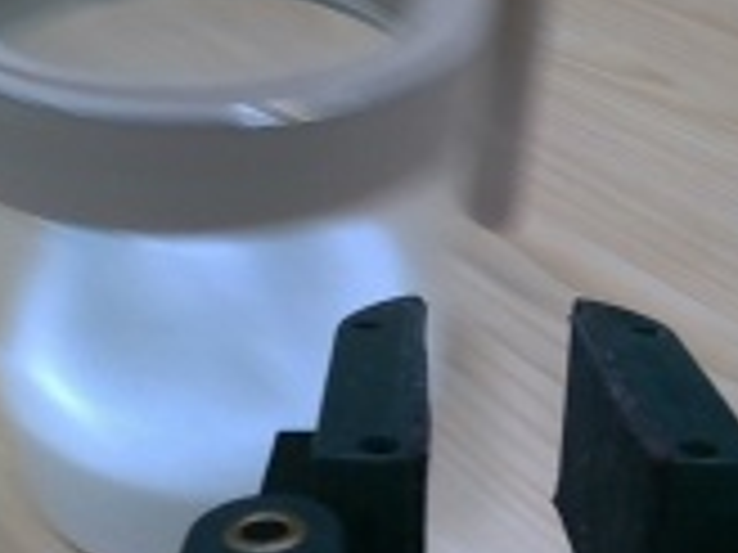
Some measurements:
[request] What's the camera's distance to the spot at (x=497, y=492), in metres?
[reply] 0.185 metres
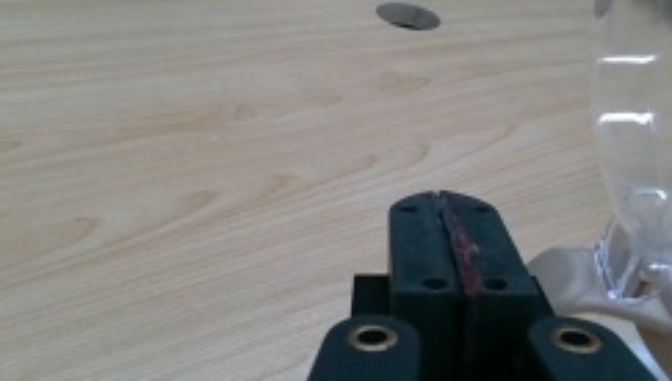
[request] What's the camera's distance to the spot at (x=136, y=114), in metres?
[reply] 0.308 metres
